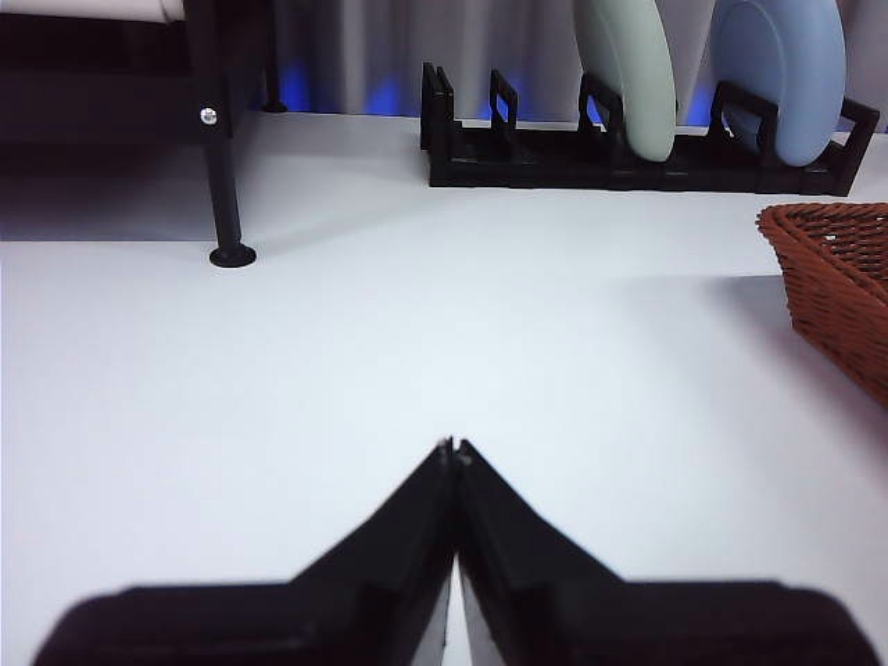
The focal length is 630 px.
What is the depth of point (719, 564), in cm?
23.9
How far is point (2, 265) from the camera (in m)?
0.377
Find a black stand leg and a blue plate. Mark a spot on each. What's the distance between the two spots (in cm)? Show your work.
Black stand leg: at (232, 255), depth ≈ 39.6 cm
Blue plate: at (779, 49), depth ≈ 51.2 cm
Offset across the image ≈ 44.1 cm
Depth offset = 51.2 - 39.6 = 11.6 cm
Straight-line distance = √(offset across the image² + depth offset²) = √(44.1² + 11.6²) = 45.6 cm
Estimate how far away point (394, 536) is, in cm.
8.9
